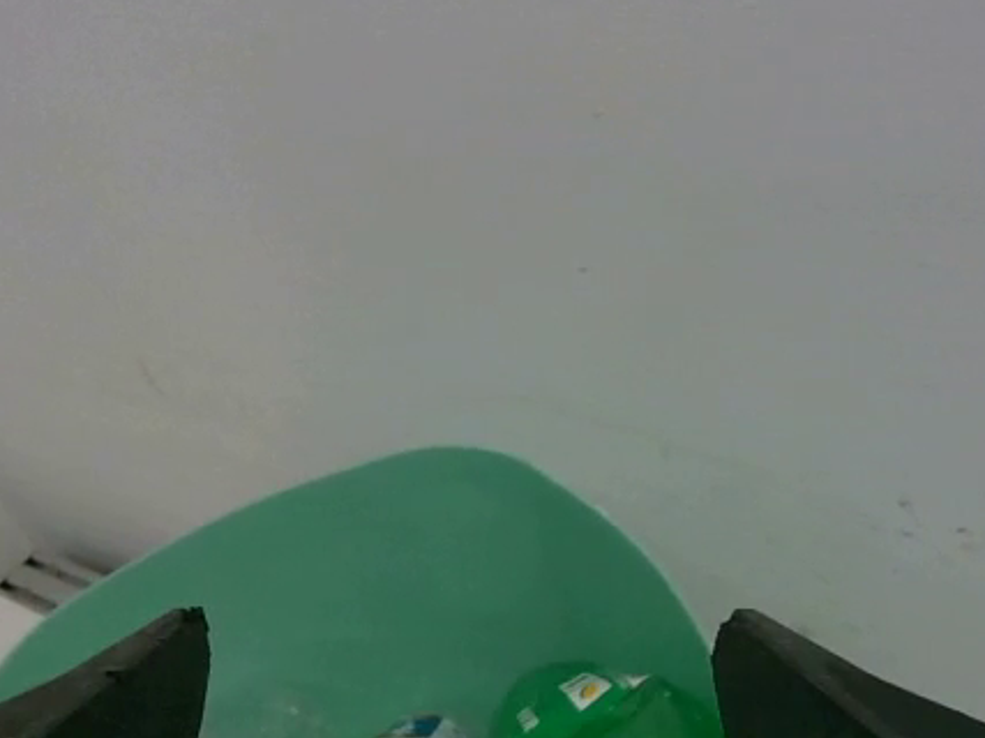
the green bottle at pixel (x=591, y=736) is the destination; in depth from the camera, the bin at pixel (x=448, y=568) goes closer
Direction to move the gripper sideways, away from the green bottle at pixel (x=591, y=736): left.
In image terms, the vertical direction the green bottle at pixel (x=591, y=736) must move to reach the bin at pixel (x=448, y=568) is up.
